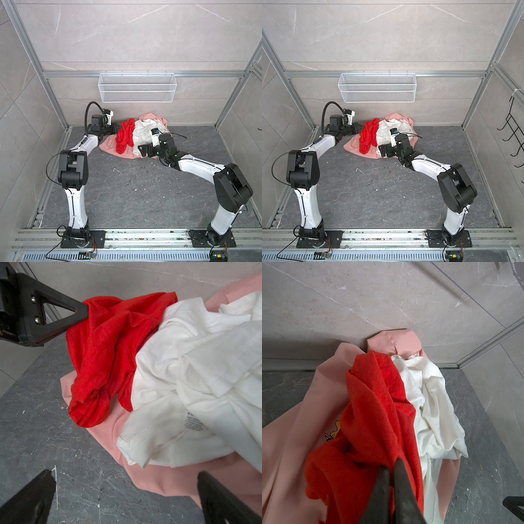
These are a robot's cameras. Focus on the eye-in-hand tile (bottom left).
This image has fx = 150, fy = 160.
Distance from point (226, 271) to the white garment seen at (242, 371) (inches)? About 8.7 in, straight-line.
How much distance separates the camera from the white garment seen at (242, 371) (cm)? Depth: 15.2 cm.
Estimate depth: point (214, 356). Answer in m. Somewhere near 0.153 m.
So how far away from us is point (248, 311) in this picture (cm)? It's 20.8 cm away.
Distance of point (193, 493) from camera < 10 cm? No.
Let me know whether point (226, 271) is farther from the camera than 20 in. No.
